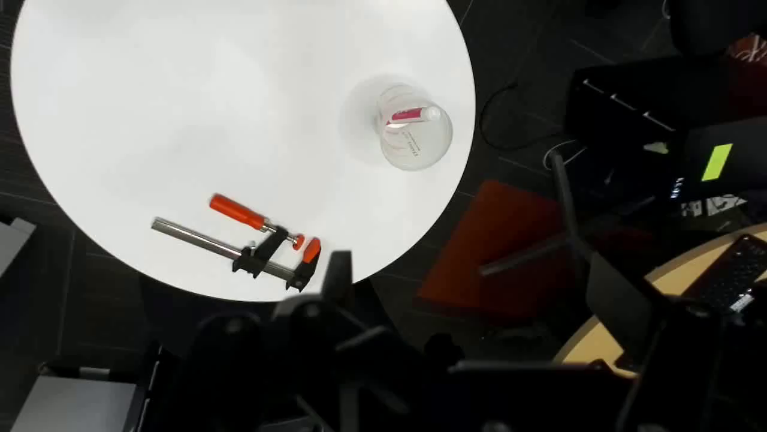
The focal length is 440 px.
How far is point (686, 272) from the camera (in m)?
1.01
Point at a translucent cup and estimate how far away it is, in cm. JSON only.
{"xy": [419, 144], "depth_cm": 59.8}
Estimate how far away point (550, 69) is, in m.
1.44
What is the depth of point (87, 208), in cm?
62.2
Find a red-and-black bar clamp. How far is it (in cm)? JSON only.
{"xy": [254, 262], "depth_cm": 70.5}
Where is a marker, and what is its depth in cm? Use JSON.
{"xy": [408, 116], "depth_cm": 56.1}
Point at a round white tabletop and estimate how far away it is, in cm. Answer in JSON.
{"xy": [180, 119], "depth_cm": 58.1}
